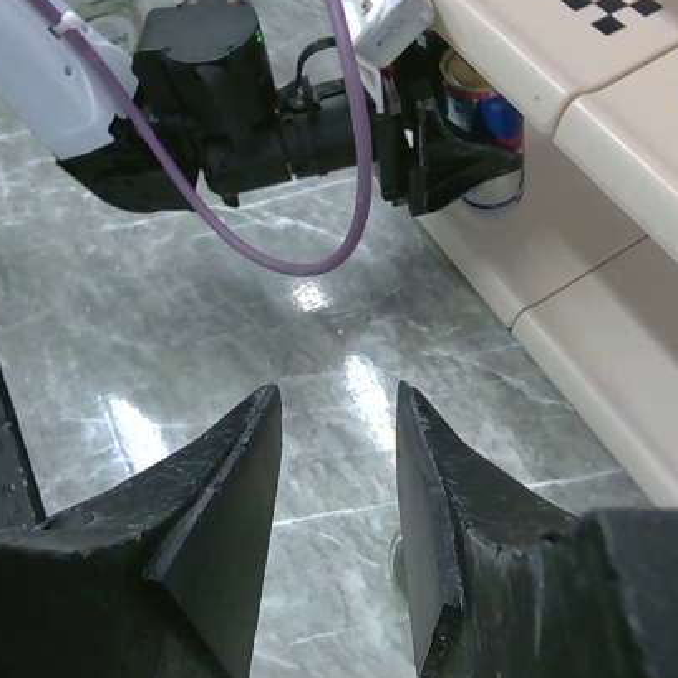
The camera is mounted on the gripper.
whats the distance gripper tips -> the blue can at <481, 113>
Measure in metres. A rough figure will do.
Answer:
My estimate: 0.31 m.
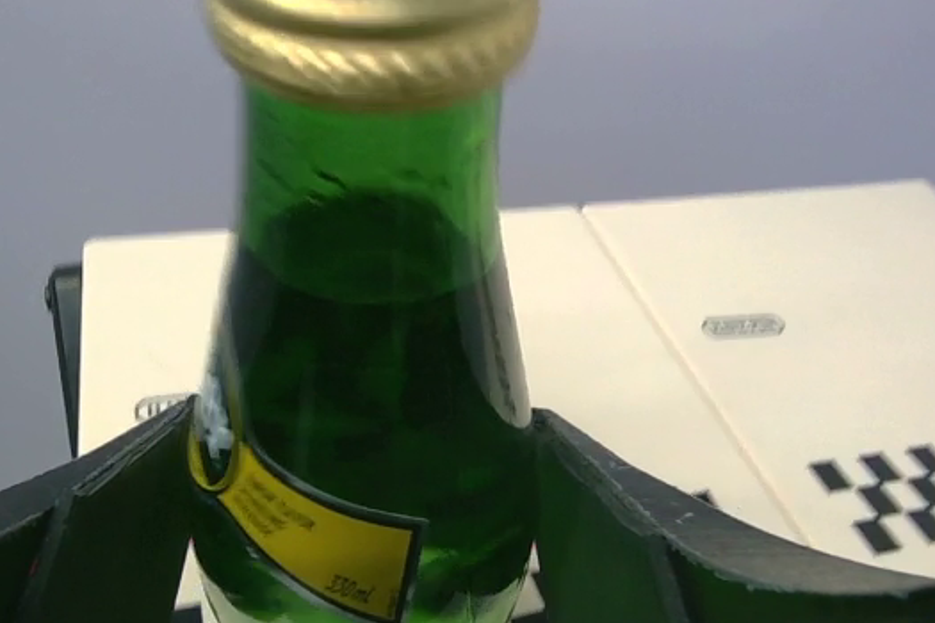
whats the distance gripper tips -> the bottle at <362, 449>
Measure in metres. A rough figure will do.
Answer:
My estimate: 0.05 m.
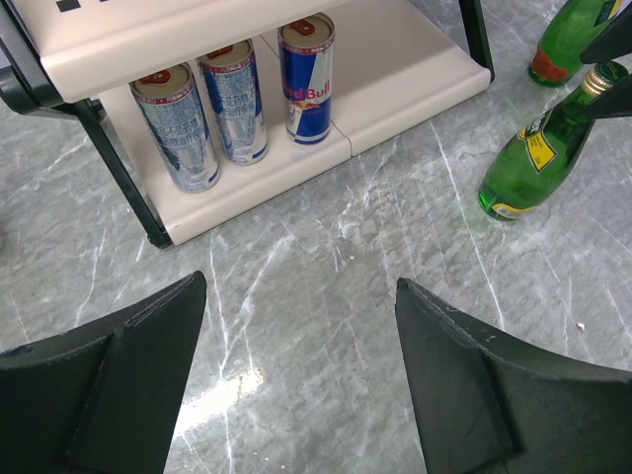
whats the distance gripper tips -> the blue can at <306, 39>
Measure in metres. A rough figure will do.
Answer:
My estimate: 0.27 m.
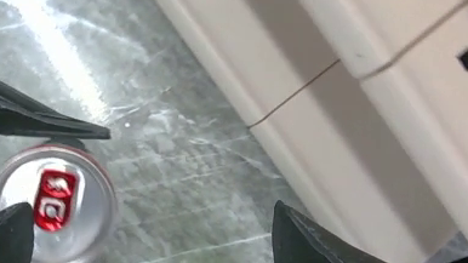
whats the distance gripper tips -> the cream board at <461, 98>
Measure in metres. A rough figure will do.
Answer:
My estimate: 0.24 m.
